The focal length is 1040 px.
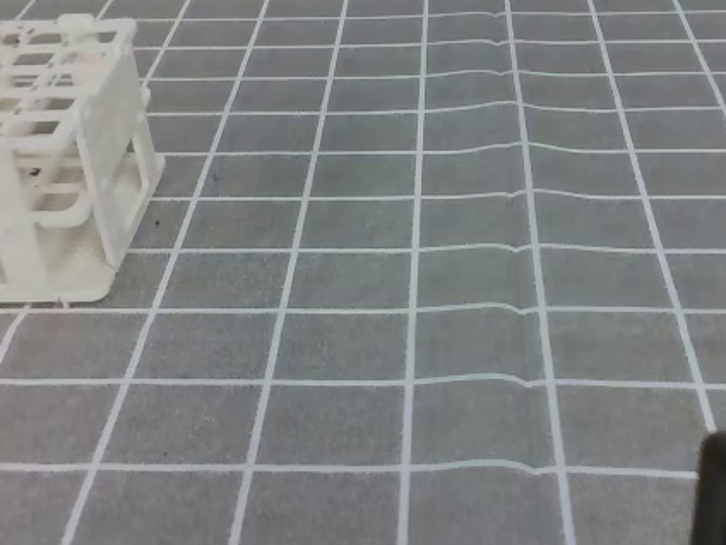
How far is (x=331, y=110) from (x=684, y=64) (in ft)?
0.593

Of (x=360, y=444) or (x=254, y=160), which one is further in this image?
(x=254, y=160)

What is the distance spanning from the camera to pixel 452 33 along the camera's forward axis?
56.9cm

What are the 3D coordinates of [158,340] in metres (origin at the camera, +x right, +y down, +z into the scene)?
(-0.071, 0.024, 0.362)

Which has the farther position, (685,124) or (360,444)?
(685,124)

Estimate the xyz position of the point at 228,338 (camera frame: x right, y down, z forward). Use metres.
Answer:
(-0.047, 0.023, 0.361)

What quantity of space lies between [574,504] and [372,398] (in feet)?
0.241

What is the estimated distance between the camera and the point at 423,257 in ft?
1.301

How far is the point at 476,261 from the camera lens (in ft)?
1.290

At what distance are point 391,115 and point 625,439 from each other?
22.9 centimetres

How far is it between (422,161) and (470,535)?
0.209m

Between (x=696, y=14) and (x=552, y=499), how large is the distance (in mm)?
372

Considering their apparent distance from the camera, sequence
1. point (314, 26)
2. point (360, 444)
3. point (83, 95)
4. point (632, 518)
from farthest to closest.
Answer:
point (314, 26), point (83, 95), point (360, 444), point (632, 518)

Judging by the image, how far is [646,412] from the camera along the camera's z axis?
32.3cm

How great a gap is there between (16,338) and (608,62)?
0.324m

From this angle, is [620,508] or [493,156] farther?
[493,156]

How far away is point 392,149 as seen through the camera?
0.467 metres

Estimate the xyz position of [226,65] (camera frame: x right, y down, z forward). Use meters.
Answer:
(-0.071, -0.108, 0.547)

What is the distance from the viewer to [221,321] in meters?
0.370

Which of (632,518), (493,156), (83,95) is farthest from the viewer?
(493,156)

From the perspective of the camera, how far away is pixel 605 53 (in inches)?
21.27

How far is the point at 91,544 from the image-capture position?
291 mm

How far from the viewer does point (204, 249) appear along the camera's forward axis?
0.408m
